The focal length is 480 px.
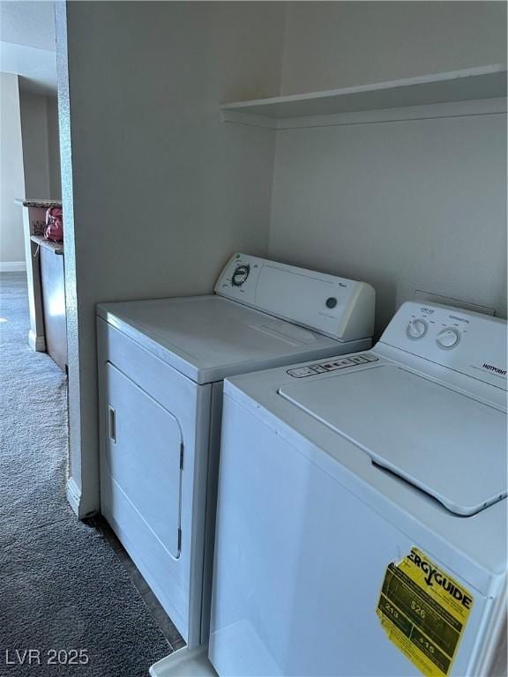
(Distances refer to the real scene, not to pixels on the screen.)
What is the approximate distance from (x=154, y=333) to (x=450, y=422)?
83 centimetres

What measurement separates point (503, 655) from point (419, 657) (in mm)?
114

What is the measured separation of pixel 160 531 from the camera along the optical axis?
4.76 ft

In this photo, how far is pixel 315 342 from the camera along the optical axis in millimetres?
1456

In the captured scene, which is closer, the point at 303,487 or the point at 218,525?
the point at 303,487

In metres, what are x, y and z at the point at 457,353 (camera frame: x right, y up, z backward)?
(0.50, -0.04, -1.20)

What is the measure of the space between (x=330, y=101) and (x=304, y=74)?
46 cm

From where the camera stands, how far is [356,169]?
1.67 meters

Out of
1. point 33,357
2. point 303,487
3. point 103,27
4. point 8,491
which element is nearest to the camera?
point 303,487

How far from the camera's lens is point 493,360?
113 cm

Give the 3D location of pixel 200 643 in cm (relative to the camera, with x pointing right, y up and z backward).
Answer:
(-15, -88, -139)

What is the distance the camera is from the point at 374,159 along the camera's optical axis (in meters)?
1.61

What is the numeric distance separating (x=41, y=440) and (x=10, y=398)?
1.87 feet

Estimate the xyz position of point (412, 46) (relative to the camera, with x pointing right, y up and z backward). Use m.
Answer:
(0.47, 0.87, -1.44)

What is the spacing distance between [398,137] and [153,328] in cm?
97

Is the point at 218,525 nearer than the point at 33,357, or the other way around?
the point at 218,525

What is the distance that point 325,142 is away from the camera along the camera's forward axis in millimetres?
1773

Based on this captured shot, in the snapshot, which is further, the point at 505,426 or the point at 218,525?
the point at 218,525

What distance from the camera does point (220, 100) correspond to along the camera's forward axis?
1778 mm

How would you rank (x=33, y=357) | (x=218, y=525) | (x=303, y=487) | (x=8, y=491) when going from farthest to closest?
(x=33, y=357) > (x=8, y=491) > (x=218, y=525) > (x=303, y=487)

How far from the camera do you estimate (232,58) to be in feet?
5.81

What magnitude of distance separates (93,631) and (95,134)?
1.53 meters

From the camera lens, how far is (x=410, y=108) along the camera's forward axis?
1.46 metres
